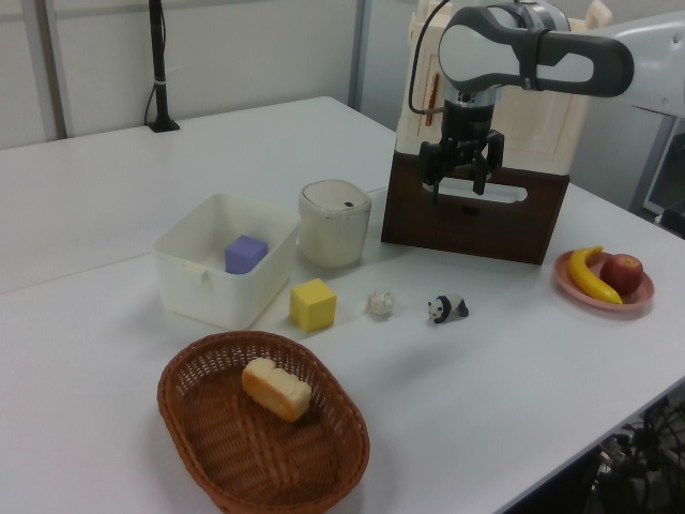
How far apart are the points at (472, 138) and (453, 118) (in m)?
0.042
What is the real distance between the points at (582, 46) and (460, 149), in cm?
33.0
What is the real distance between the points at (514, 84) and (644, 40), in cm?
14.7
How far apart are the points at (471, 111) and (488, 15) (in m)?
0.187
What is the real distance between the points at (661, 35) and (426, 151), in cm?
39.6
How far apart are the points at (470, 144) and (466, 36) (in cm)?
25.1
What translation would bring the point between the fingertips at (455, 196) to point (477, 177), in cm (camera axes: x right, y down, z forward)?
3.8, -3.2, 0.6
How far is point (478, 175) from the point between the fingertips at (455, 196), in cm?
5.3
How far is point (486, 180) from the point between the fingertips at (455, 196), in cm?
5.6
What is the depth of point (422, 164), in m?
1.004
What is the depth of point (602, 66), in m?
0.672
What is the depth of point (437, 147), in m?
0.992
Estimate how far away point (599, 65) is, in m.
0.673
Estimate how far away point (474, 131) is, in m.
0.966
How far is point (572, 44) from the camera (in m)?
0.691
